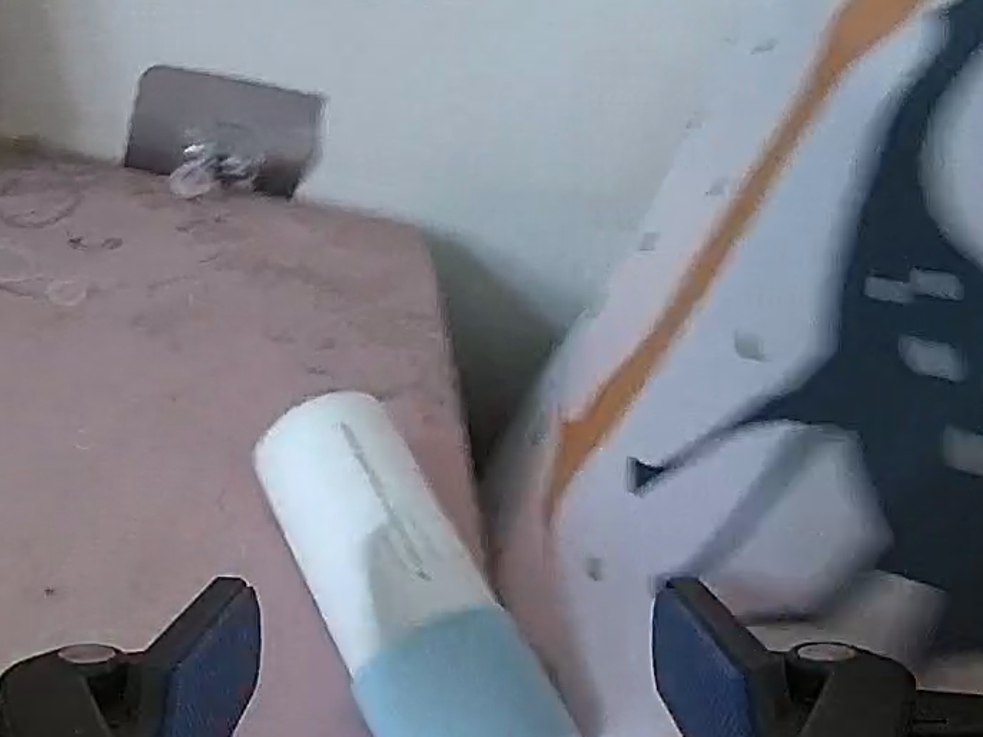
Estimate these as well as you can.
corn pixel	corn not visible
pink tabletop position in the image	[12, 394]
